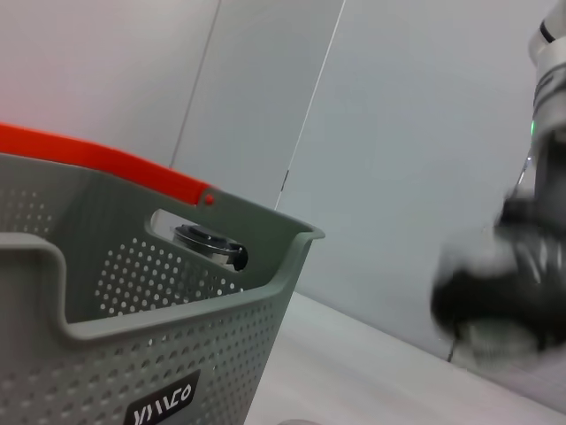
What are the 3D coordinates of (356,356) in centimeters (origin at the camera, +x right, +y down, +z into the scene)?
(11.4, 20.1, 77.5)

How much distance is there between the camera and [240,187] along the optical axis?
2.886 ft

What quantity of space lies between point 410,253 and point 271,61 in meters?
0.40

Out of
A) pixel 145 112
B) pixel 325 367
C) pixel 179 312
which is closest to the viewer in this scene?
pixel 179 312

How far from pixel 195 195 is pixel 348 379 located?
33.7cm

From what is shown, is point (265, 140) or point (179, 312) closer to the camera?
point (179, 312)

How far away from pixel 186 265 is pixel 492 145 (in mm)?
613

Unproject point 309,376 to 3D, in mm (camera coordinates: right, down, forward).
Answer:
(39, 193, 649)

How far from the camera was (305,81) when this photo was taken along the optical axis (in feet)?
3.17

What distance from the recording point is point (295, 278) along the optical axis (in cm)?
40.8

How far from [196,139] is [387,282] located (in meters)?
0.45

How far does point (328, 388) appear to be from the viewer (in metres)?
0.64

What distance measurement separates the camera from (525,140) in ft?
2.86

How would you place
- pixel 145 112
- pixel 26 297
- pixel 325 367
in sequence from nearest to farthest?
1. pixel 26 297
2. pixel 145 112
3. pixel 325 367

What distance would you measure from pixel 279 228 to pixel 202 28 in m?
0.32

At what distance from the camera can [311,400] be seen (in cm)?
58.9

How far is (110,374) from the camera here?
0.23 meters

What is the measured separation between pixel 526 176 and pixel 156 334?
0.78 metres

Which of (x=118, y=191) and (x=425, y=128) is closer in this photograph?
(x=118, y=191)

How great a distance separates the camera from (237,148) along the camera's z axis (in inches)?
32.41

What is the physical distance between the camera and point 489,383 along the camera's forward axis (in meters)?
0.86

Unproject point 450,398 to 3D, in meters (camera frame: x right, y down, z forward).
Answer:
(0.235, 0.248, 0.736)

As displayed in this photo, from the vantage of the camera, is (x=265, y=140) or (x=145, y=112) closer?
(x=145, y=112)
